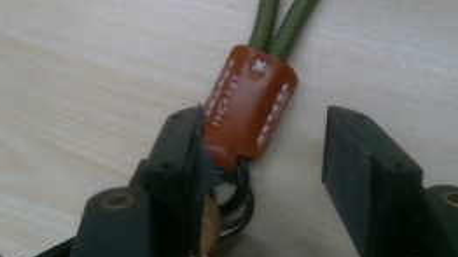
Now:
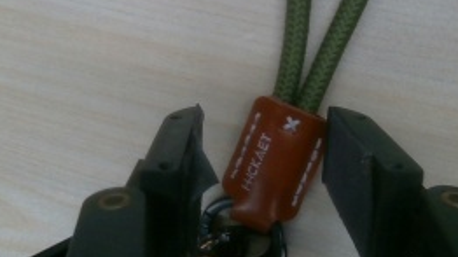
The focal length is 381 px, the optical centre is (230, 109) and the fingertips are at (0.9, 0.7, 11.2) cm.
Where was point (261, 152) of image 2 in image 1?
[231, 90]
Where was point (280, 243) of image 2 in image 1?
[245, 187]
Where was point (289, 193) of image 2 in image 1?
[255, 131]
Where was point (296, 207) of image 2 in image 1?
[262, 146]
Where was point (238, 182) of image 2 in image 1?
[210, 121]
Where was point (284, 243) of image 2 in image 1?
[249, 187]
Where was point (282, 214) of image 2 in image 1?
[248, 150]
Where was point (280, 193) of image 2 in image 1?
[247, 130]
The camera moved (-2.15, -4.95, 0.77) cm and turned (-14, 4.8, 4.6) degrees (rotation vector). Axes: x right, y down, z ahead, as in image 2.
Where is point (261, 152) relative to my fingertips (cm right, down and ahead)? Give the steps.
Same point in image 1: (231, 90)
Lens distortion: small
Corrected for the turn = (231, 90) rotated by (14, -4.8, -4.6) degrees = (193, -5)
Shift in y = -5 - 152 = -157 px
Pixels from centre = -5 - 109 = -114 px
Depth = (focal length * move down - pixels from centre * move ahead) / shift = (381 * (-4.95) - (-114) * 0.77) / (-157) = (-1885.95 - (-87.78)) / (-157) = -1798.17 / (-157) = 11.5 cm
Right of the camera = (x - centre x) * depth / focal length = (261 - 230) * 11.5 / 381 = 0.9 cm
Down from the camera = (y - centre y) * depth / focal length = (152 - 109) * 11.5 / 381 = 1.3 cm
From the fingertips = (right, down, depth) - fingertips = (0.9, 1.3, 11.5) - (0.9, 0.7, 11.2) = (0.0, 0.6, 0.3) cm
Between the fingers? yes
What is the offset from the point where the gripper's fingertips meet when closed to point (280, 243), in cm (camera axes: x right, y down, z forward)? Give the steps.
Same point in image 1: (245, 187)
Lens distortion: small
Corrected for the turn = (245, 187) rotated by (14, -4.8, -4.6) degrees = (215, 93)
Shift in y = 93 - 243 = -150 px
Pixels from centre = 93 - 109 = -16 px
Depth = (focal length * move down - pixels from centre * move ahead) / shift = (381 * (-4.95) - (-16) * 0.77) / (-150) = (-1885.95 - (-12.32)) / (-150) = -1873.63 / (-150) = 12.5 cm
Right of the camera = (x - centre x) * depth / focal length = (280 - 230) * 12.5 / 381 = 1.6 cm
Down from the camera = (y - centre y) * depth / focal length = (243 - 109) * 12.5 / 381 = 4.4 cm
From the fingertips = (right, down, depth) - fingertips = (1.6, 4.4, 12.5) - (0.9, 0.7, 11.2) = (0.7, 3.7, 1.3) cm
Between the fingers? no
